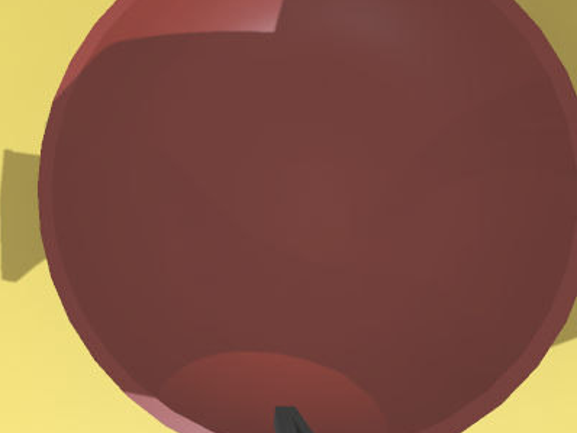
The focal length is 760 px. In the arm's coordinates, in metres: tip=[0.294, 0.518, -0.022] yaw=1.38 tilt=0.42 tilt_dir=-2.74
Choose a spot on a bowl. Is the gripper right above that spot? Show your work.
Bowl: at (316, 191)
Where the gripper would land: (147, 381)
Error right in the image ≈ 0.037 m
Error up in the image ≈ 0.041 m
Image right, in the arm's axes = (cos(yaw), sin(yaw)) = (cos(1.38), sin(1.38)) = (0.190, 0.982)
Image up, in the arm's axes = (-sin(yaw), cos(yaw)) = (-0.982, 0.190)
Move = error right · image right + error up · image up = 0.037 · (0.190, 0.982) + 0.041 · (-0.982, 0.190) = (-0.033, 0.044) m
Goal = tip + move = (0.294, 0.518) + (-0.033, 0.044) = (0.261, 0.562) m
Distance to move = √((-0.033)² + 0.044²) = 0.055 m
Lined up (within 0.02 m)? 0.055 ≥ 0.02, so no
